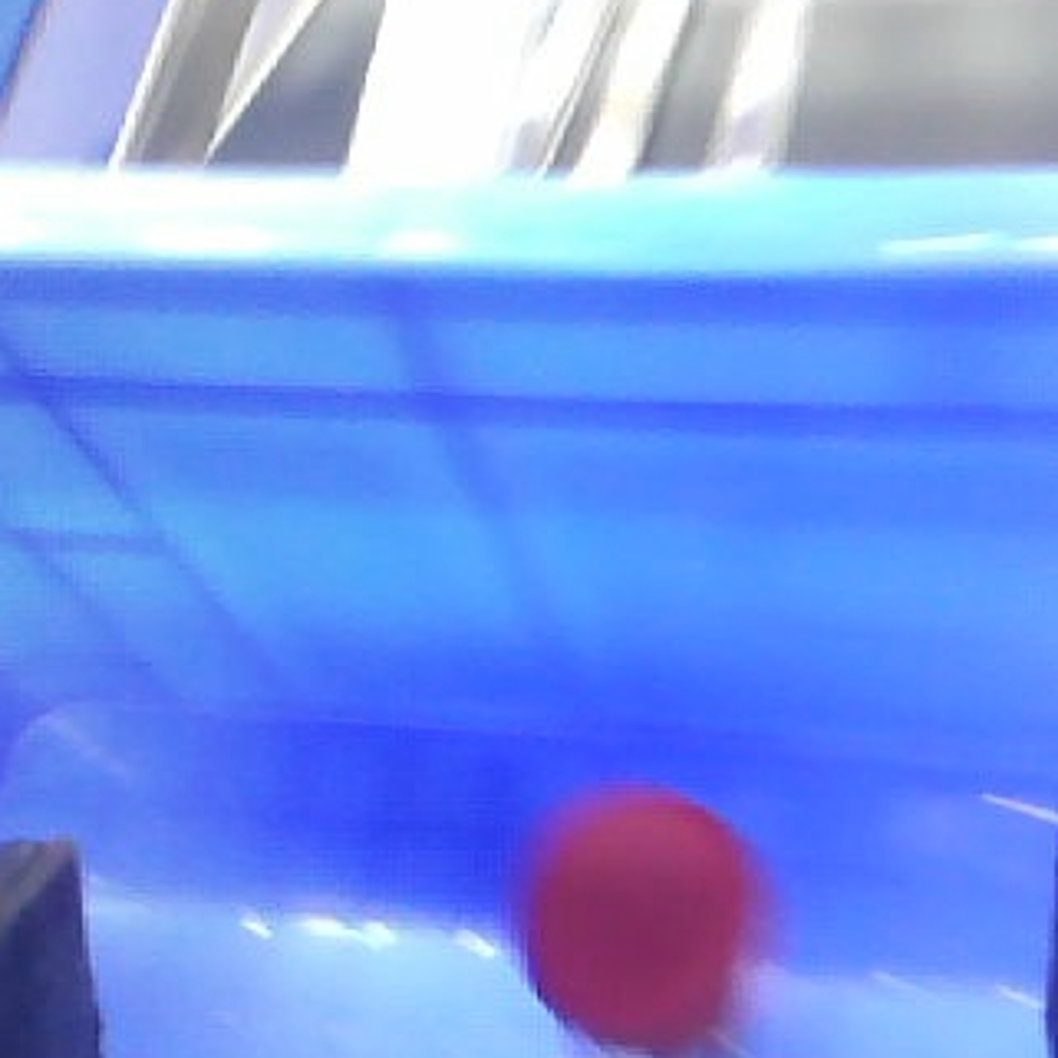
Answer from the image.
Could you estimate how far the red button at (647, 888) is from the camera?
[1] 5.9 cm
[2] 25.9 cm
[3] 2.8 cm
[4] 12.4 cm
2

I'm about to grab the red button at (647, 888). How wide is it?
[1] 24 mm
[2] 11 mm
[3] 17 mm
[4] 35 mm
4

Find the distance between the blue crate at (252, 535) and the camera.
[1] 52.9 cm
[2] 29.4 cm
2

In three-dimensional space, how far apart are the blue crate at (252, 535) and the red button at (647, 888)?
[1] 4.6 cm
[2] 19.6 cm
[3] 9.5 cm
3

